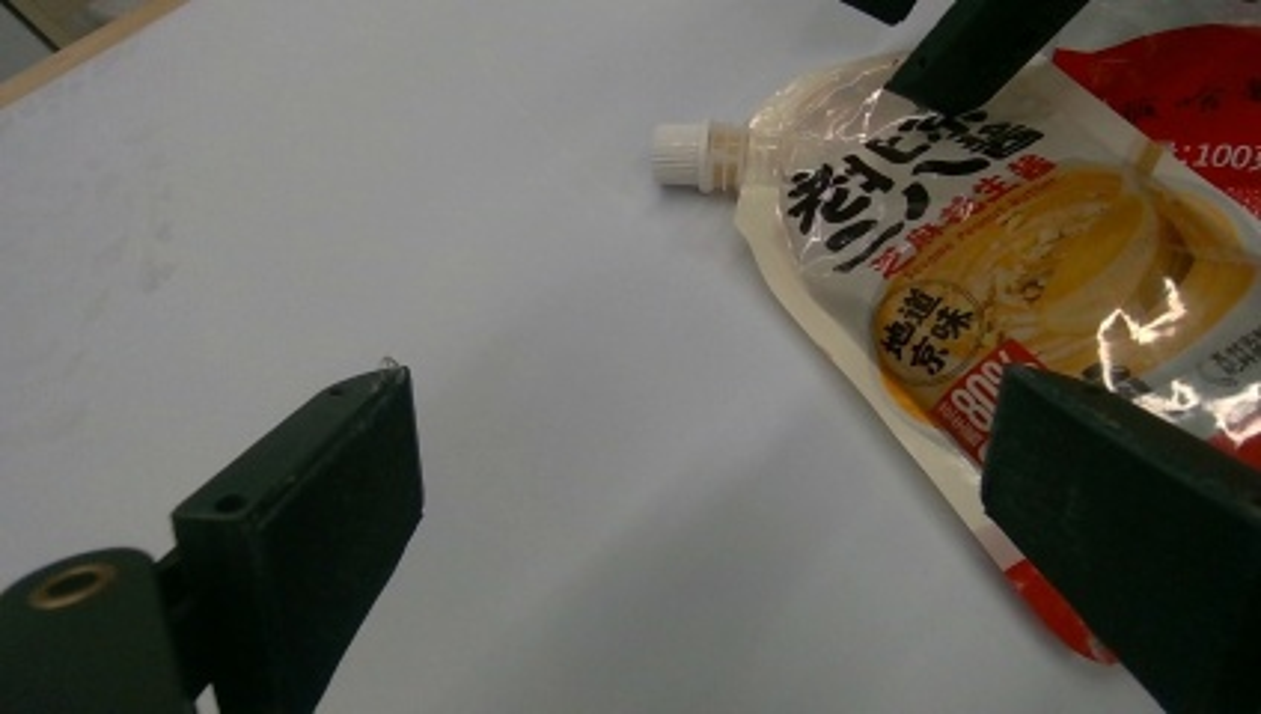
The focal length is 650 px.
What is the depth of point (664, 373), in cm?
16.6
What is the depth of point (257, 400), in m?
0.189
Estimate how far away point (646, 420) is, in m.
0.161
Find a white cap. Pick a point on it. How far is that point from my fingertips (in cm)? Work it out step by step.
Where the fingertips would meet: at (686, 399), depth ≈ 11.4 cm
White cap: at (697, 150), depth ≈ 18.3 cm
Forward = object depth - fingertip depth = 18.3 - 11.4 = 6.9 cm
Right of the fingertips ≈ 0.9 cm
Down from the fingertips ≈ -6.6 cm
Total distance = √(forward² + right² + down²) = √(6.9² + 0.9² + (-6.6)²) = 9.6 cm
